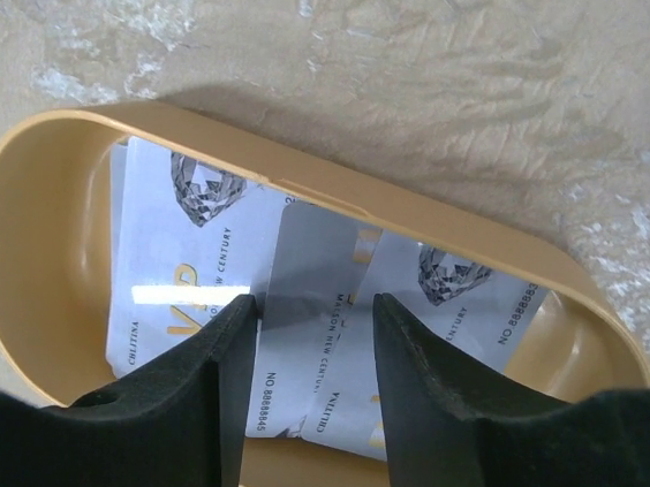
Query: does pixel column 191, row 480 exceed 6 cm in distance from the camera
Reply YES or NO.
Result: YES
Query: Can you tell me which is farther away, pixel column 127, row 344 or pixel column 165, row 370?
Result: Pixel column 127, row 344
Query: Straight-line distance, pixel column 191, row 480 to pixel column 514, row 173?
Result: 11.9 cm
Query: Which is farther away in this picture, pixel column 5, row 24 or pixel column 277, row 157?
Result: Pixel column 5, row 24
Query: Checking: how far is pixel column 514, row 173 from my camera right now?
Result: 14.7 cm
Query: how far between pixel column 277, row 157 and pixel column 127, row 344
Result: 8.4 cm
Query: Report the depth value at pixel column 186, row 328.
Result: 16.0 cm
